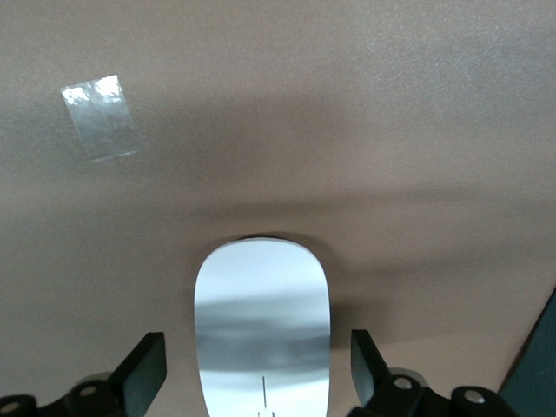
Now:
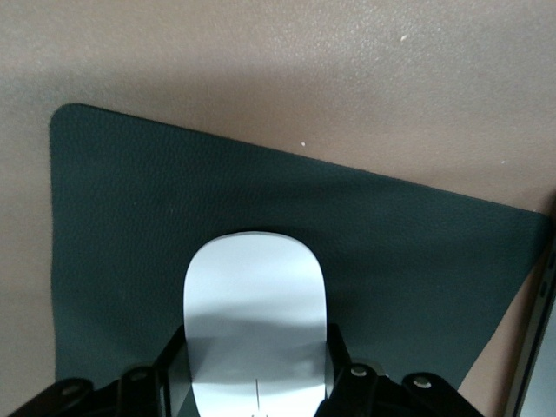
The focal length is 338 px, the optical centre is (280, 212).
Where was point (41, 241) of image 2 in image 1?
[522, 324]
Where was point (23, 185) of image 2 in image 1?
[531, 278]
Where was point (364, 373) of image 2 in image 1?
on the gripper
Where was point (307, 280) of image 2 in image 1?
moved
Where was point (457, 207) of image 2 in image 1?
out of view
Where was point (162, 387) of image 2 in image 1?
on the gripper
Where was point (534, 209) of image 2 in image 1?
out of view
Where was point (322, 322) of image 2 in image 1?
moved
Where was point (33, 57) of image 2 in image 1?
out of view
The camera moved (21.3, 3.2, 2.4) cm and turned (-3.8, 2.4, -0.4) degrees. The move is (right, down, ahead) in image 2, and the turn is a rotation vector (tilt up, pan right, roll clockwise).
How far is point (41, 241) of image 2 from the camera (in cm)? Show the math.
In image 1: (522, 324)
Lens distortion: small
Without the rotation = (522, 324) rotated by (3.8, -2.4, 0.4) degrees = (496, 298)
Parallax in x = 496 − 41 = 455 px
Pixels from centre = 496 − 280 = 216 px
Depth = (focal length × move right − pixels from centre × move ahead) ÷ parallax = (338 × 21.3 − 216 × 2.4) ÷ 455 = (7199.4 − 518.4) ÷ 455 = 6681 ÷ 455 = 14.7 cm
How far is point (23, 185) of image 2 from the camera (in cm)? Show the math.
In image 1: (531, 278)
Lens distortion: small
Without the rotation = (531, 278) rotated by (3.8, -2.4, 0.4) degrees = (507, 255)
Parallax in x = 507 − 23 = 484 px
Pixels from centre = 507 − 280 = 227 px
Depth = (focal length × move right − pixels from centre × move ahead) ÷ parallax = (338 × 21.3 − 227 × 2.4) ÷ 484 = (7199.4 − 544.8) ÷ 484 = 6654.6 ÷ 484 = 13.7 cm
